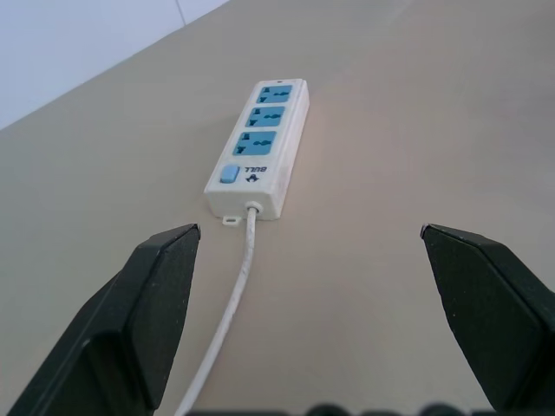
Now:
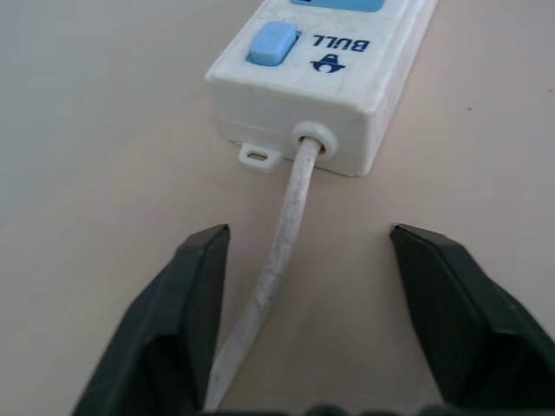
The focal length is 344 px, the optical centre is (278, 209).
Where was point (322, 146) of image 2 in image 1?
[257, 209]
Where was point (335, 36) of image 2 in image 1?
[253, 167]
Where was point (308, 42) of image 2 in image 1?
[243, 171]
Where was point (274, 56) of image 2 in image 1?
[230, 179]
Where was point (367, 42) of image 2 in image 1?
[265, 167]
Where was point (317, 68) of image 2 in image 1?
[248, 180]
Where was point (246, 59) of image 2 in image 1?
[220, 181]
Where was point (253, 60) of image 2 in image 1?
[222, 181]
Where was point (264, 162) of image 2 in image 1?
[234, 222]
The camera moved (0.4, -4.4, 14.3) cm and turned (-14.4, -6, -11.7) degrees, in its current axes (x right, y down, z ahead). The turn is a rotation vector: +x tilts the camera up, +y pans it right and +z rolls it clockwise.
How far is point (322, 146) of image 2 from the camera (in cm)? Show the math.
In image 1: (257, 209)
Lens distortion: small
Without the rotation = (257, 209) rotated by (14.4, 6, 11.7) degrees = (302, 121)
Shift in y = 121 − 146 = -25 px
Pixels from centre = 121 − 209 = -88 px
Depth = (focal length × move down − pixels from centre × move ahead) / shift = (344 × (-4.4) − (-88) × 14.3) / (-25) = (-1513.6 − (-1258.4)) / (-25) = -255.2 / (-25) = 10.2 cm
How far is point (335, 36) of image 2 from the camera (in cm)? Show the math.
In image 1: (253, 167)
Lens distortion: small
Without the rotation = (253, 167) rotated by (14.4, 6, 11.7) degrees = (307, 74)
Shift in y = 74 − 36 = 38 px
Pixels from centre = 74 − 209 = -135 px
Depth = (focal length × move down − pixels from centre × move ahead) / shift = (344 × (-4.4) − (-135) × 14.3) / 38 = (-1513.6 − (-1930.5)) / 38 = 416.9 / 38 = 11.0 cm
